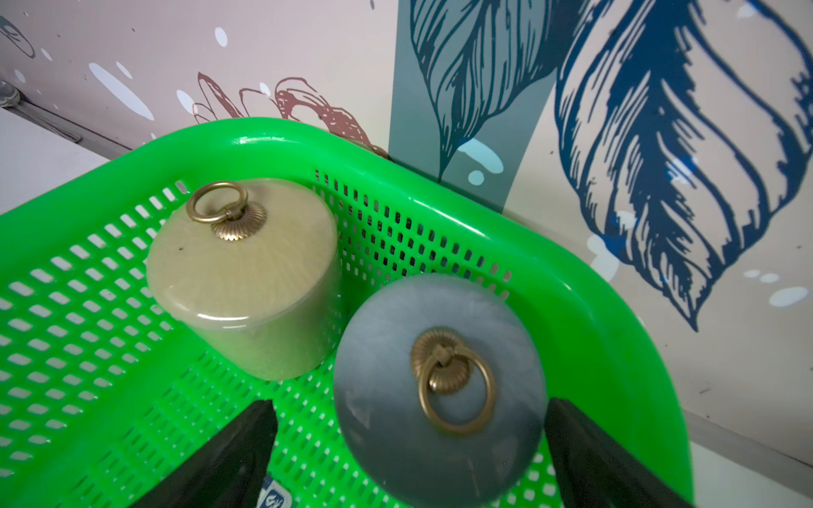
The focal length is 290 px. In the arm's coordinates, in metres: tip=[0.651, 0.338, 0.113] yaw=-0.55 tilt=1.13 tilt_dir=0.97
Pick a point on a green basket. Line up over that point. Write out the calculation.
Green basket: pixel (120, 392)
Spot straight below the gripper: (409, 414)
Offset right in the image ≈ -0.157 m
Offset up in the image ≈ 0.020 m
Image right, in the arm's axes = (cos(yaw), sin(yaw)) = (cos(-0.55), sin(-0.55)) = (0.853, -0.523)
Image up, in the arm's axes = (-sin(yaw), cos(yaw)) = (0.523, 0.853)
Move = offset right × image right + offset up × image up = -0.157 × (0.853, -0.523) + 0.020 × (0.523, 0.853) = (-0.123, 0.099) m
Goal = tip + move = (0.651, 0.338) + (-0.123, 0.099) = (0.528, 0.437) m
Length of the move = √((-0.123)² + 0.099²) = 0.158 m
Lined up before moving (within 0.02 m)? 0.158 ≥ 0.02, so no
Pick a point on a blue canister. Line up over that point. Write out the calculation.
Blue canister: pixel (438, 378)
Spot straight below the gripper: (409, 414)
Offset right in the image ≈ 0.010 m
Offset up in the image ≈ 0.009 m
Image right, in the arm's axes = (cos(yaw), sin(yaw)) = (cos(-0.55), sin(-0.55)) = (0.853, -0.523)
Image up, in the arm's axes = (-sin(yaw), cos(yaw)) = (0.523, 0.853)
Move = offset right × image right + offset up × image up = 0.010 × (0.853, -0.523) + 0.009 × (0.523, 0.853) = (0.013, 0.002) m
Goal = tip + move = (0.651, 0.338) + (0.013, 0.002) = (0.664, 0.340) m
Length of the move = √(0.013² + 0.002²) = 0.013 m
Lined up before moving (within 0.02 m)? 0.013 < 0.02, so yes
